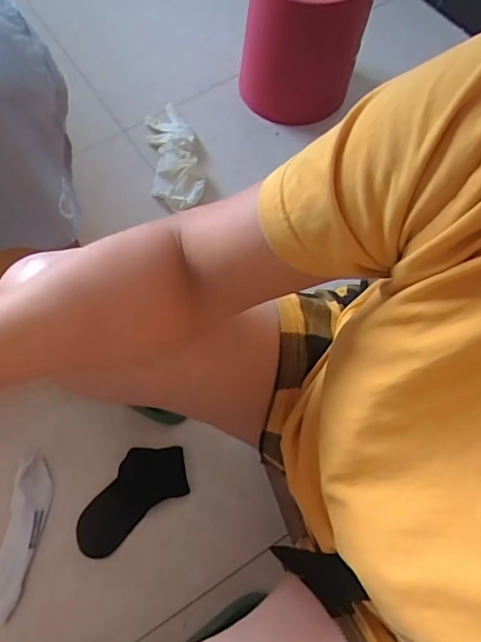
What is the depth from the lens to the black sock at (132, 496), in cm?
73.5
